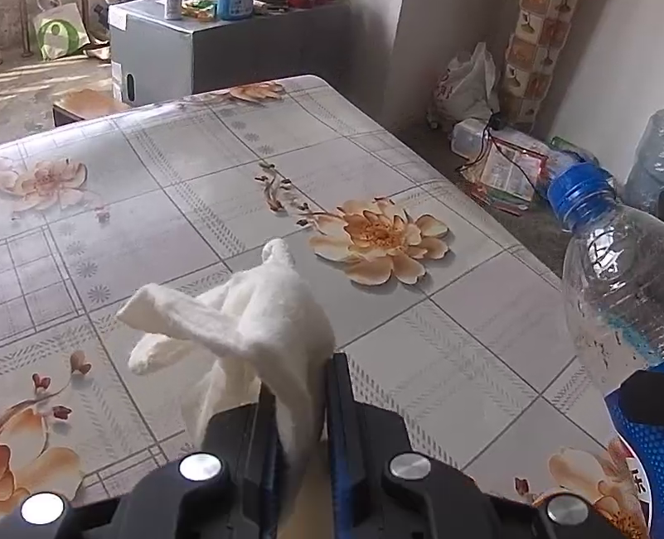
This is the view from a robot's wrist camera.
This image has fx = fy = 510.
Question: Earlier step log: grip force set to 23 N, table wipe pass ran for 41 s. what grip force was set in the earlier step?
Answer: 23 N

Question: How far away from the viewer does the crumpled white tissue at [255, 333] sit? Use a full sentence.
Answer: From the lens, the crumpled white tissue at [255, 333] is about 3.7 inches away.

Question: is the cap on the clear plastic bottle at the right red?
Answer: no, it's blue

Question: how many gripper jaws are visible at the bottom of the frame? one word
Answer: two

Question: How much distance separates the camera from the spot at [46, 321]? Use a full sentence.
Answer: The camera sees the spot at [46, 321] at a depth of 10.9 inches.

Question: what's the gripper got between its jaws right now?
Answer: a white cloth

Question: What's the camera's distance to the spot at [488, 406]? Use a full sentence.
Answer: In this image, the depth of the spot at [488, 406] is roughly 11.1 inches.

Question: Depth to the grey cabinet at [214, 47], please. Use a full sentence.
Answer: The grey cabinet at [214, 47] appears at a camera distance of 40.2 inches.

